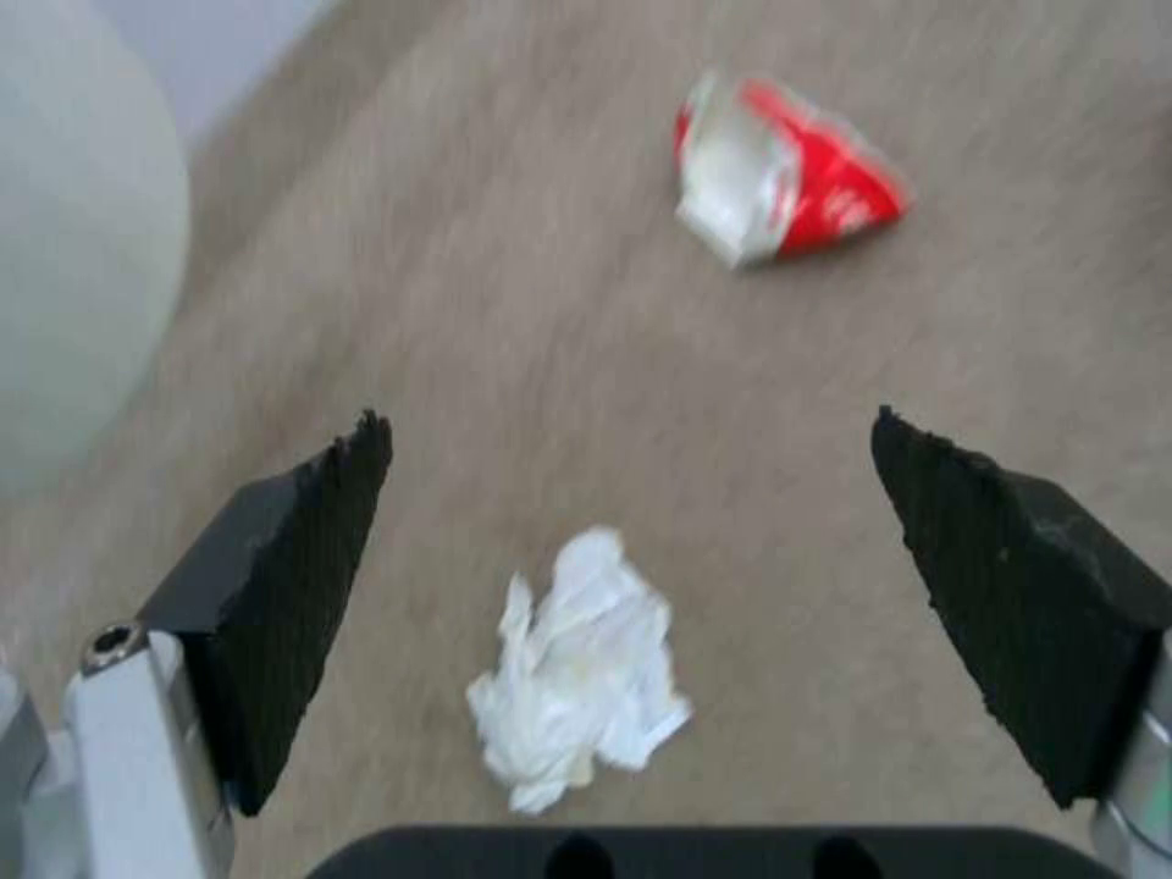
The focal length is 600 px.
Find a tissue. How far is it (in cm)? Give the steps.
Pixel: (574, 673)
Edge pixels: (470, 711), (670, 625)
Size in pixels = √((670 - 470)² + (711 - 625)²) = 218 px
Actual size ≈ 11.4 cm
Depth = focal length × actual size / size in pixels = 600 × 11.4 / 218 = 31.4 cm
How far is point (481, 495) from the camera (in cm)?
38.6
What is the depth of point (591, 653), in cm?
30.9
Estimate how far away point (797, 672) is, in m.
0.297
